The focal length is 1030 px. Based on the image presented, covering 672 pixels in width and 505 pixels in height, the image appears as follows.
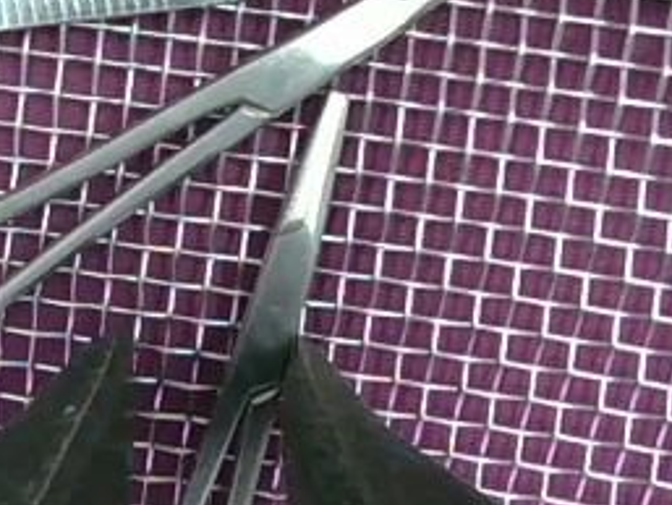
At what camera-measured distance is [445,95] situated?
149 millimetres

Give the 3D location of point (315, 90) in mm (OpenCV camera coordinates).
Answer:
(-3, -23, 144)

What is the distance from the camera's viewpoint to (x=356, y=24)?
14.0 cm

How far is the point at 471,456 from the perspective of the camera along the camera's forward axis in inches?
6.22

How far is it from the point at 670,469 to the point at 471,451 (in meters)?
0.03

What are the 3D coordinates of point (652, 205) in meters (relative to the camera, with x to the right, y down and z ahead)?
(0.046, -0.007, 0.155)

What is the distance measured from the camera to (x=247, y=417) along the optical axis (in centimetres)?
15.2

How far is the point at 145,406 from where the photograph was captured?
0.496ft

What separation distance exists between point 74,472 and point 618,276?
0.302ft

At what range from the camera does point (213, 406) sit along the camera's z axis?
152 mm

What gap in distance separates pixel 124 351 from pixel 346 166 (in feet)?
0.14

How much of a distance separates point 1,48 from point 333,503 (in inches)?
3.27

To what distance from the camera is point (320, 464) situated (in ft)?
0.33

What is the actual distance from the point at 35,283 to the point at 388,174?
0.174 ft

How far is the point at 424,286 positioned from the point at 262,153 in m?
0.03

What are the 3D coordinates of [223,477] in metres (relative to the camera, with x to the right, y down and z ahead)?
(-0.017, 0.034, 0.154)

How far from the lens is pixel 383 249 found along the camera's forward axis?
15.0 cm

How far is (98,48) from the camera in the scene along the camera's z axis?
5.48 inches
